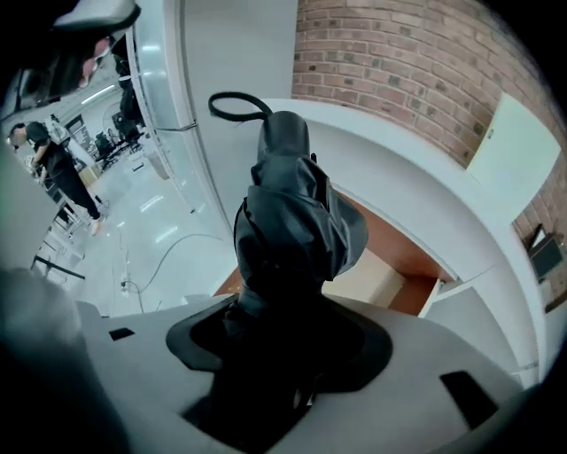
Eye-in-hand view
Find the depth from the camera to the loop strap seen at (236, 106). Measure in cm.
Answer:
35.7 centimeters
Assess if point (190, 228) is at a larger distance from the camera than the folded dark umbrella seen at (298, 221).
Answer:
yes
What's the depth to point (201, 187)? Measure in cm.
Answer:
44.5 centimeters
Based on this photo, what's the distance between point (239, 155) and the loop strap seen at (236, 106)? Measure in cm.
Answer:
18.4 centimeters
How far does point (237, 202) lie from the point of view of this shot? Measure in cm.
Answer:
62.9 centimeters
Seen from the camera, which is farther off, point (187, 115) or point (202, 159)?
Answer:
point (202, 159)
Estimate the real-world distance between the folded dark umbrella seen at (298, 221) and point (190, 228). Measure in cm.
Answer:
86.2 centimeters
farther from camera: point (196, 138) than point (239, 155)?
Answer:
no
